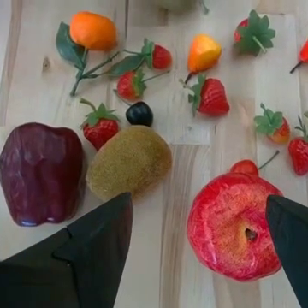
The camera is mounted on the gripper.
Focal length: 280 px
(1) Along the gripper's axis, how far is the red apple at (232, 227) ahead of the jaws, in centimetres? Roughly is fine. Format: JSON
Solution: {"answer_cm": 6}
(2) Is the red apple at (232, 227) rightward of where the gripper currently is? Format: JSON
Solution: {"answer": true}
